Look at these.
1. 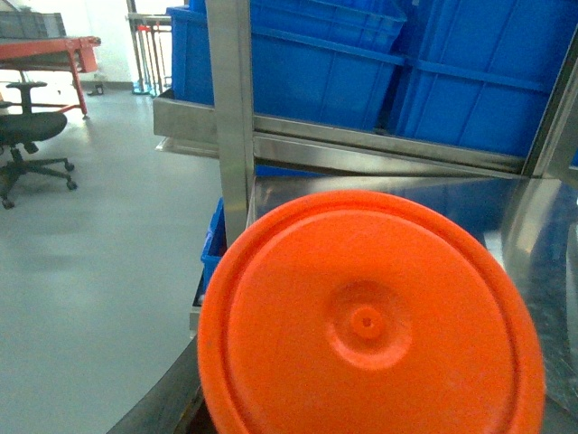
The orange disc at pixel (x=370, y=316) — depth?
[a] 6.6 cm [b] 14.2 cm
a

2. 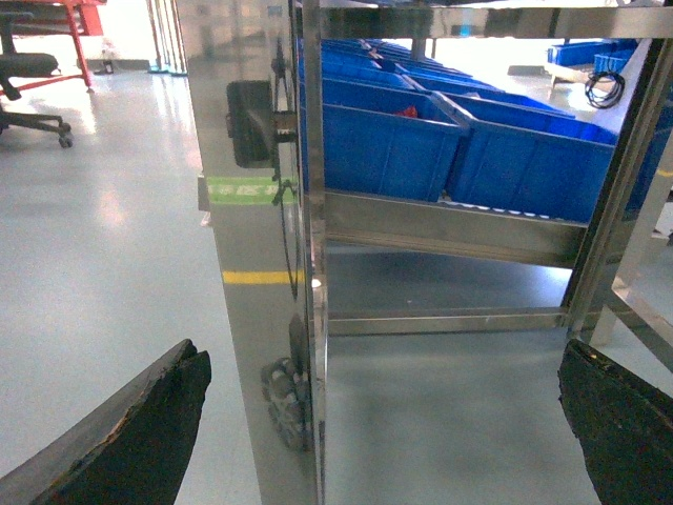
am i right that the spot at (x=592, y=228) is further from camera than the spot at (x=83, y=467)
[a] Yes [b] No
a

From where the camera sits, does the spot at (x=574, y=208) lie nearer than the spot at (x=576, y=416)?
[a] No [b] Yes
a

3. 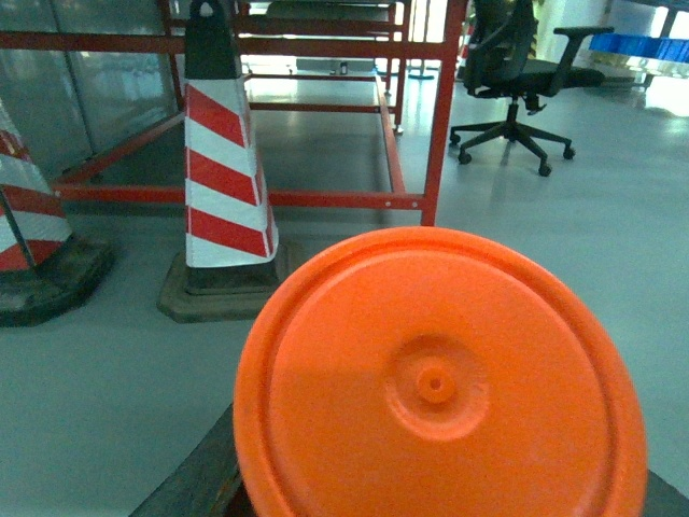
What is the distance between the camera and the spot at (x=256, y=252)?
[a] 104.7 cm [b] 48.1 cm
a

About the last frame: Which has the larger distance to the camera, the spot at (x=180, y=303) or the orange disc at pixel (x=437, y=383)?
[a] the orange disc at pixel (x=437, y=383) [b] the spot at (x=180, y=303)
b

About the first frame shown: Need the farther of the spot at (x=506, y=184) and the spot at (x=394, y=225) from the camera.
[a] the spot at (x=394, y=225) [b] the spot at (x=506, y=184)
b

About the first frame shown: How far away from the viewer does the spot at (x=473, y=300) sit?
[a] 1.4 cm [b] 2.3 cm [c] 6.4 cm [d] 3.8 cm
c

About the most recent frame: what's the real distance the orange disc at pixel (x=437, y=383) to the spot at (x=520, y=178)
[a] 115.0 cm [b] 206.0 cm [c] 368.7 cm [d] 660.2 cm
b

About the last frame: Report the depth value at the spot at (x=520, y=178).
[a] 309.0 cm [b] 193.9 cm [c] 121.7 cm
b

